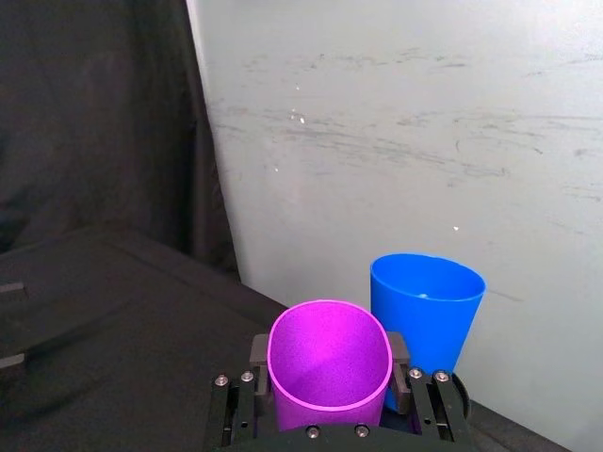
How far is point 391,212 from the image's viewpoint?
0.649 metres

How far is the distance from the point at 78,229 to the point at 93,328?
1.194 feet

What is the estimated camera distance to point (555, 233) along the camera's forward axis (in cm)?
48.2

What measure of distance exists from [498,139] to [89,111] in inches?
27.64

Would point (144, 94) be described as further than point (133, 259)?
Yes

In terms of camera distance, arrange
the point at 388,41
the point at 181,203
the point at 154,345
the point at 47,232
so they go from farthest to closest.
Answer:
the point at 181,203, the point at 47,232, the point at 388,41, the point at 154,345

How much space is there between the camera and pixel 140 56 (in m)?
0.736

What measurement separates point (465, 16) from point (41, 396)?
65.0 cm

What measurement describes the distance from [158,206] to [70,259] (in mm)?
250

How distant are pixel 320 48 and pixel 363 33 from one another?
0.089 m

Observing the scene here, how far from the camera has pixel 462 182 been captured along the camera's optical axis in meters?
0.545

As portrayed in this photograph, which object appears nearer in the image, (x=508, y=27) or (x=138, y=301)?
(x=508, y=27)

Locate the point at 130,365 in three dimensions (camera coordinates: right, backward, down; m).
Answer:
(-0.185, -0.400, 0.151)

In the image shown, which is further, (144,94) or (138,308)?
(144,94)

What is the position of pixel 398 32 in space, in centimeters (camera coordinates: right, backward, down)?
(14.1, -53.5, -28.2)

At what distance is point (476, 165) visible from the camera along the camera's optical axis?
523mm

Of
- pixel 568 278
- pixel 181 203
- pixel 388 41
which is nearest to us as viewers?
pixel 568 278

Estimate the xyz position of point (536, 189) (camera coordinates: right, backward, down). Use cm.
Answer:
(30.8, -48.1, -4.8)

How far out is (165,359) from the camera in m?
0.406

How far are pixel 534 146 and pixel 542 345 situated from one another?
0.297 m

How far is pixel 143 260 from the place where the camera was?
613mm

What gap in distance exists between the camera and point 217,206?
937mm

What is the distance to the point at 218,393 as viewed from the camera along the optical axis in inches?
5.33
